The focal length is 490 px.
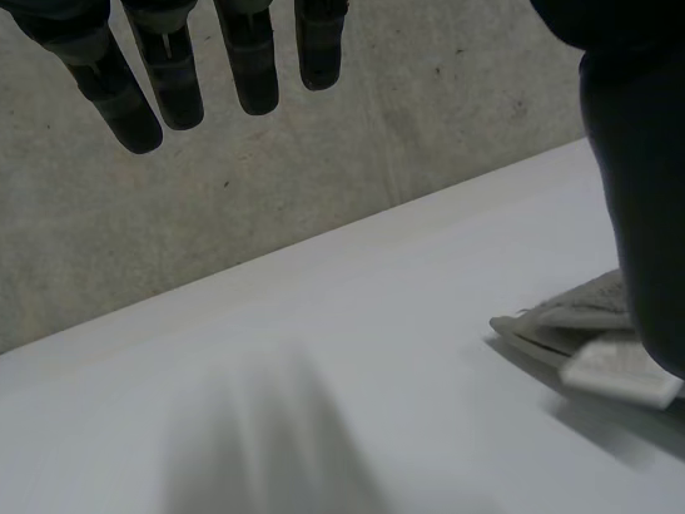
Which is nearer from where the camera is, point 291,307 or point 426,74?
point 291,307

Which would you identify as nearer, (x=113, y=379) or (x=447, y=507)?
(x=447, y=507)

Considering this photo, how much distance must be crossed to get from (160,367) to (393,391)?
0.212m

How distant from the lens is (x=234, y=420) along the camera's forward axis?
27.4cm

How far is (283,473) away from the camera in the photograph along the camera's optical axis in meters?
0.220

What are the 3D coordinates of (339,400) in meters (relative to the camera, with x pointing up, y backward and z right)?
(-0.077, -0.262, -0.001)

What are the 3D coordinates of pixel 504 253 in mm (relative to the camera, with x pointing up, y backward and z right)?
(2, -387, 127)

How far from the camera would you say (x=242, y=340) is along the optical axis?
0.381 meters

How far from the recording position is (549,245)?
37.6 centimetres

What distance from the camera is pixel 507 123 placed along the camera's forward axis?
69.8 centimetres

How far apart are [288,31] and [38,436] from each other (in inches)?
19.21

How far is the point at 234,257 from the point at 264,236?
47 millimetres

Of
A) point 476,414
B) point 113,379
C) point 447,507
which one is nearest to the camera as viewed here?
point 447,507

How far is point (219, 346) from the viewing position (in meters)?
0.385

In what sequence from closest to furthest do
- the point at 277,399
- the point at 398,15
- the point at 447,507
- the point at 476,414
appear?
the point at 447,507, the point at 476,414, the point at 277,399, the point at 398,15

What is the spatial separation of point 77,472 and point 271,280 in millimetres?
270

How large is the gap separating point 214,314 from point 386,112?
1.140 ft

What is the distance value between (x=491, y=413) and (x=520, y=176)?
0.464 metres

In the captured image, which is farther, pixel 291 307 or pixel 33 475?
pixel 291 307

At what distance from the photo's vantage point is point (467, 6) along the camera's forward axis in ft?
2.115

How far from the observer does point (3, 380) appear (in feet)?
1.543

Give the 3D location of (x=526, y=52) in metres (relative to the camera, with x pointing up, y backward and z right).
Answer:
(0.280, -0.683, 0.252)

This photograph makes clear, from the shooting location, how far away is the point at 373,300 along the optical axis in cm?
37.5
